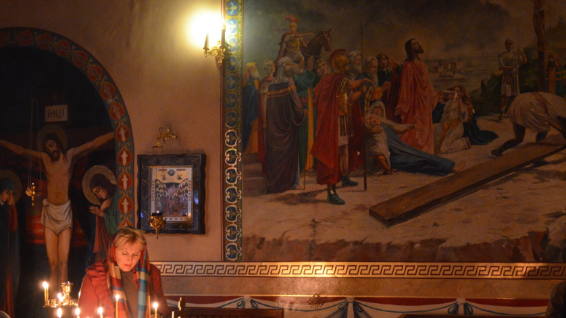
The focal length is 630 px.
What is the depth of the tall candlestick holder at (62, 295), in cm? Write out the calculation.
Endpoints: (43, 305), (77, 305)
Actual span ≈ 21.9 cm
Span in pixels = 77 - 43 = 34 px
Distance from the camera = focal length * actual span / span in pixels = 630 * 21.9 / 34 = 405.8 cm
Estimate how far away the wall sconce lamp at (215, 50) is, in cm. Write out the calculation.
Endpoints: (223, 28), (220, 70)
Actual span ≈ 36.8 cm
Span in pixels = sqrt((223 - 220)^2 + (70 - 28)^2) = 42 px
Distance from the camera = focal length * actual span / span in pixels = 630 * 36.8 / 42 = 552.0 cm
